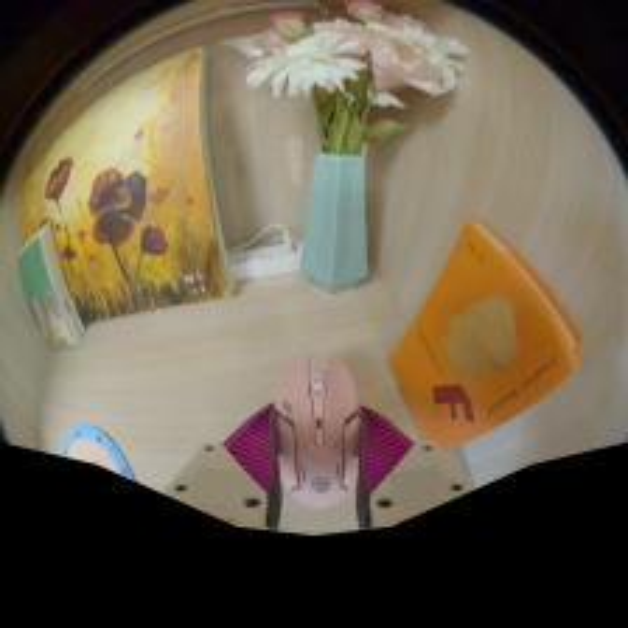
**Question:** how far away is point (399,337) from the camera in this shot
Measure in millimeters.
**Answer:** ~317 mm

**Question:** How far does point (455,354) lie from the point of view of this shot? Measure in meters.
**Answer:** ~0.175 m

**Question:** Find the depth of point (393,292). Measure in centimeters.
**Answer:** ~35.3 cm

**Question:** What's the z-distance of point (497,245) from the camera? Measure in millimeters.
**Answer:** ~127 mm

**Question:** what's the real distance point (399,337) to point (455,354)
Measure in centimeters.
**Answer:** ~14.2 cm

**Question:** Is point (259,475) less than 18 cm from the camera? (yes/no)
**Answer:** yes

